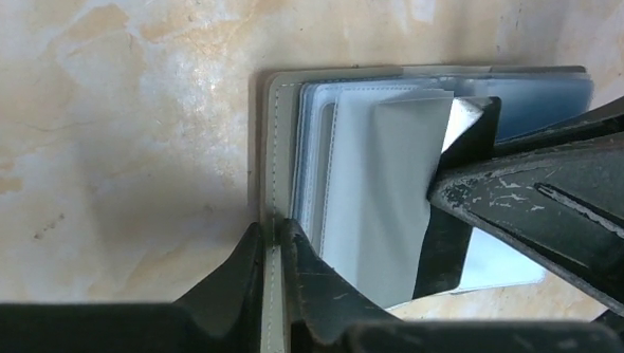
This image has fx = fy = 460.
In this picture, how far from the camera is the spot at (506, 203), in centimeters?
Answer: The spot at (506, 203) sits about 17.1 centimeters away.
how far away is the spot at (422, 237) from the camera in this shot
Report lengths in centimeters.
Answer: Roughly 18.4 centimeters from the viewpoint.
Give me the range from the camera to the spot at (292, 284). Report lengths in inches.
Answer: It's 3.7 inches away.
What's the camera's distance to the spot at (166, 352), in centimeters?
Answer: 3.3 centimeters, roughly.
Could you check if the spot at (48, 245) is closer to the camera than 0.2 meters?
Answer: yep
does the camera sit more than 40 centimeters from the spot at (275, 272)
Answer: nope
